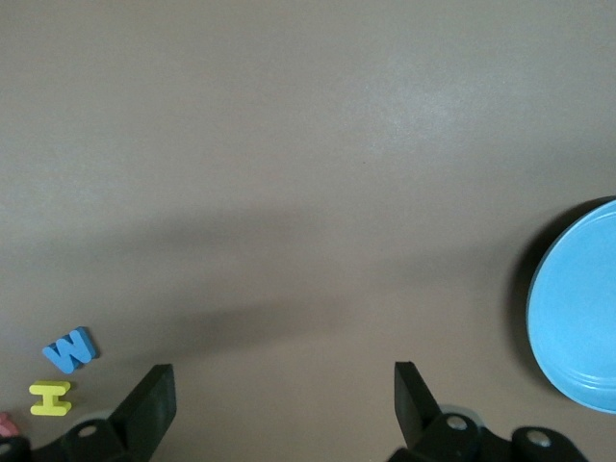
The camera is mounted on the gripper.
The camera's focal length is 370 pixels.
Operator: What is the distance between the camera and the point at (109, 294)?
Robot: About 32.7 cm
Operator: What is the distance between the camera and the point at (104, 424)?
Robot: About 10.6 cm
Operator: What is the distance between the camera and the point at (257, 413)?
Robot: About 34.8 cm
Operator: What is the distance between the camera and the point at (28, 156)?
Robot: About 30.7 cm
Operator: What is the distance between the camera and the point at (587, 351)?
Robot: About 33.5 cm
Operator: What is the distance between the camera and the point at (184, 185)?
Robot: About 31.2 cm
Operator: What's the distance to the point at (54, 16) from the camera position?
Robot: About 29.1 cm
